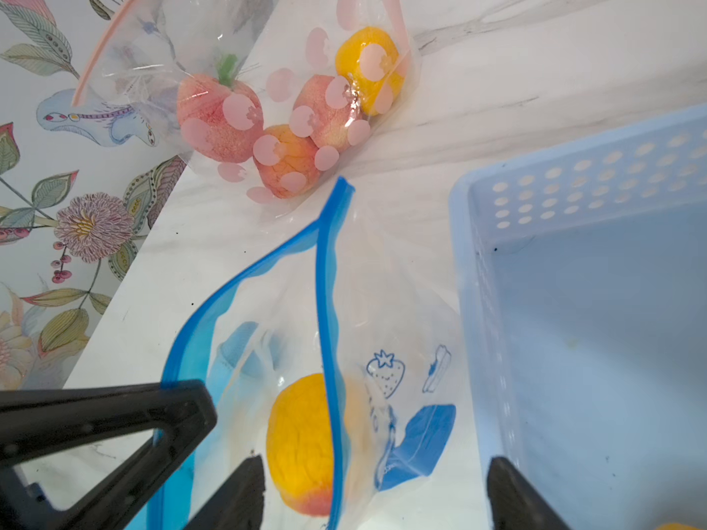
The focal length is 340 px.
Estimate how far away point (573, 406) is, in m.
0.213
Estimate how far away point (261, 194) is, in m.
0.323
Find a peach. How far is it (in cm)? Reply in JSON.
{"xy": [285, 153], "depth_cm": 28.5}
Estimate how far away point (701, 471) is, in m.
0.182
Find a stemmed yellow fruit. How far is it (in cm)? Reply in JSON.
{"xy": [368, 55], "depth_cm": 27.3}
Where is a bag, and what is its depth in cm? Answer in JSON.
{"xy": [278, 78], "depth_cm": 25.9}
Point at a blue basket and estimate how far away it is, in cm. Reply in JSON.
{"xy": [659, 249], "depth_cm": 21.4}
